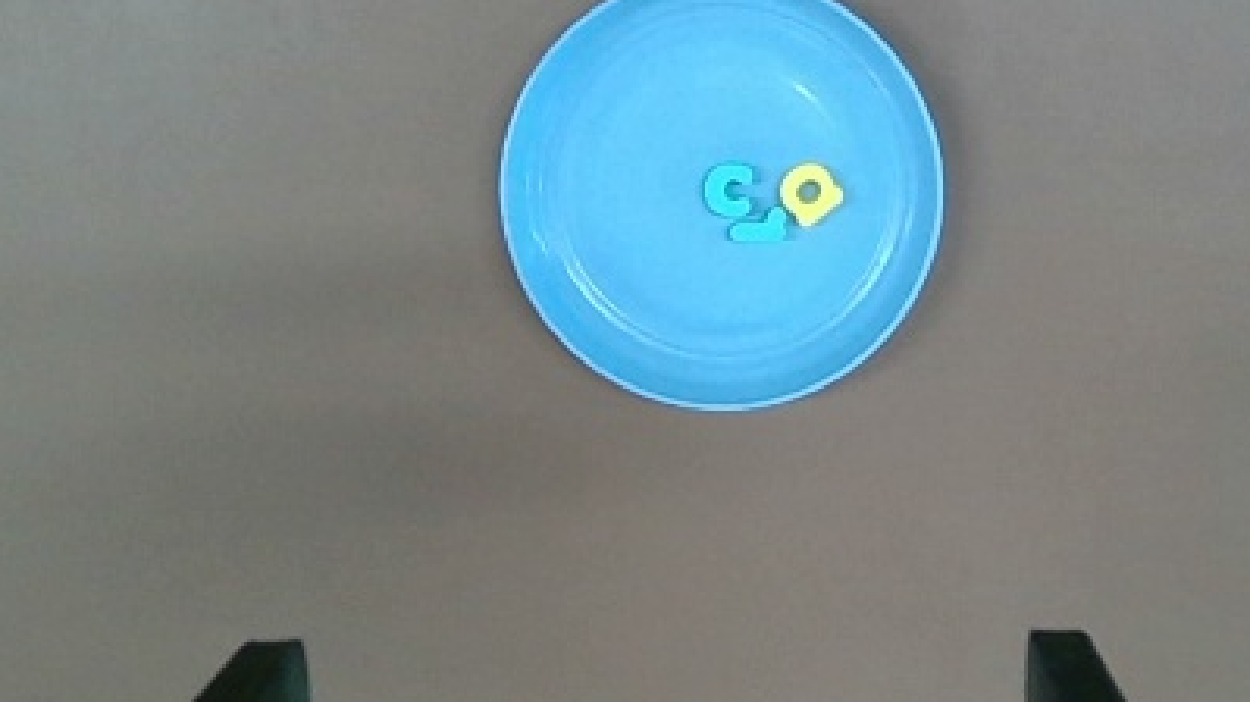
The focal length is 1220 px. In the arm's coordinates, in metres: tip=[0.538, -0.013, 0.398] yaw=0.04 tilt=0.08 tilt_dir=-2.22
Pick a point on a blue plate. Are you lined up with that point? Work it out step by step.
Blue plate: pixel (725, 167)
Spot straight below the gripper: (774, 210)
Offset right in the image ≈ -0.022 m
Offset up in the image ≈ 0.020 m
Image right, in the arm's axes = (cos(yaw), sin(yaw)) = (cos(0.04), sin(0.04)) = (0.999, 0.040)
Image up, in the arm's axes = (-sin(yaw), cos(yaw)) = (-0.040, 0.999)
Move = offset right · image right + offset up · image up = -0.022 · (0.999, 0.040) + 0.020 · (-0.040, 0.999) = (-0.023, 0.019) m
Target = tip + move = (0.538, -0.013) + (-0.023, 0.019) = (0.515, 0.006) m
Distance to move = √((-0.023)² + 0.019²) = 0.030 m
Lined up (within 0.02 m)? 0.030 ≥ 0.02, so no
